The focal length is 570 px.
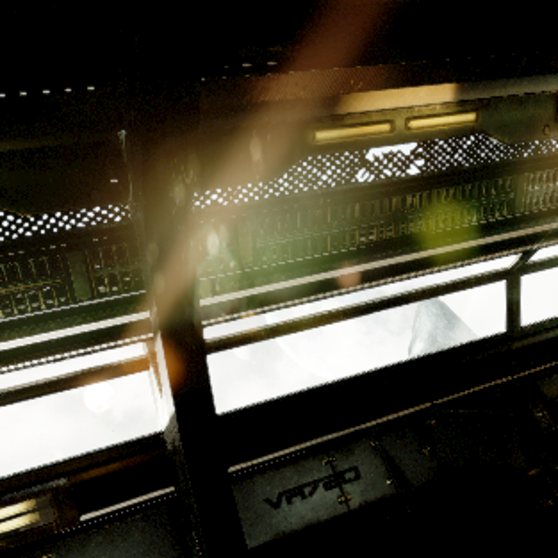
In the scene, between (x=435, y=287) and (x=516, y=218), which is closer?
(x=516, y=218)

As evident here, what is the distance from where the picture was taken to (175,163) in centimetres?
290

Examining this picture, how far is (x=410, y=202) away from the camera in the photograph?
175 inches

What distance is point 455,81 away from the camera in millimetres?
4139

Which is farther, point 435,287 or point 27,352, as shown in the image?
point 435,287

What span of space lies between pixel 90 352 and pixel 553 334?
4.92m

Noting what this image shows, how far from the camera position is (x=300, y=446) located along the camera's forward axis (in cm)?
533

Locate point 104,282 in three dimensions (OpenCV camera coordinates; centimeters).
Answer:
(-113, 3, 373)

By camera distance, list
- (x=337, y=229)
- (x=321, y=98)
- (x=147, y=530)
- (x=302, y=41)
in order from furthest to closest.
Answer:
1. (x=147, y=530)
2. (x=337, y=229)
3. (x=321, y=98)
4. (x=302, y=41)

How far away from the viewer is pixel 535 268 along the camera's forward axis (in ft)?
19.6

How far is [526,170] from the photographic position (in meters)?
4.75

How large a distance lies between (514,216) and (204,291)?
2768mm

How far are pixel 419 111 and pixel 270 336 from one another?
220cm

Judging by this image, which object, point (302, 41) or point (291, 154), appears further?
point (291, 154)

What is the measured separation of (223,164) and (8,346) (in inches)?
72.2

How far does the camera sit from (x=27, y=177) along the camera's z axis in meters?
3.36

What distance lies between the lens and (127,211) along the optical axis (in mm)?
3713

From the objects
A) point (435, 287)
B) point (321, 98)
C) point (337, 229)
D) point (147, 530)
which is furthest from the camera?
point (435, 287)

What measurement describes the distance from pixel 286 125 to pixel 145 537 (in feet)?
11.5

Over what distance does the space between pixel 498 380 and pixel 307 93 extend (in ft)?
13.0

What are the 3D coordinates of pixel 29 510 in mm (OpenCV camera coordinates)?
(-1970, 1836, 4492)

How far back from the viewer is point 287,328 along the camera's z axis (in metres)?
5.04

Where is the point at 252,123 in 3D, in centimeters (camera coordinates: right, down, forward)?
(-17, -101, 376)
